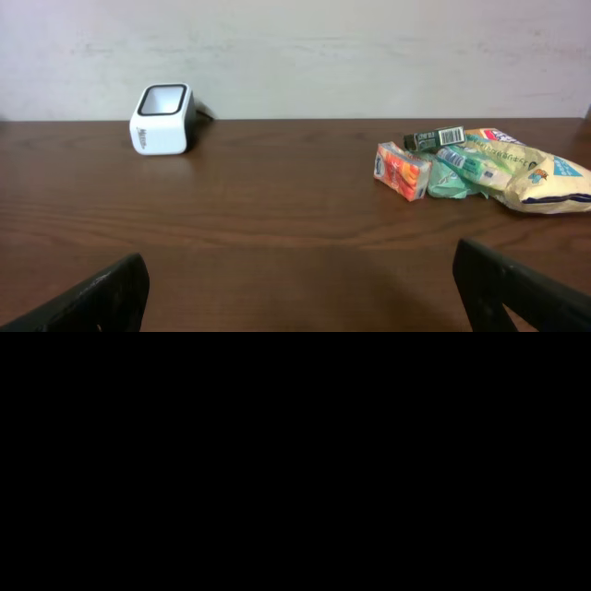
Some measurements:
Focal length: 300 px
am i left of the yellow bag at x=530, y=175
yes

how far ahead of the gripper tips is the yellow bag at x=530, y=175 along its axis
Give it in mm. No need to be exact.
215

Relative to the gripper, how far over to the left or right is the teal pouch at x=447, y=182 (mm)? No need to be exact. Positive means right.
190

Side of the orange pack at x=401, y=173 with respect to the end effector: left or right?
right

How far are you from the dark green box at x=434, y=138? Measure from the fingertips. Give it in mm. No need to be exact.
357

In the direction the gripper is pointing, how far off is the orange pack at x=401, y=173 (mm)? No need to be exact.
261

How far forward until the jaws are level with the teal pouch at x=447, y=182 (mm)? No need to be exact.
257

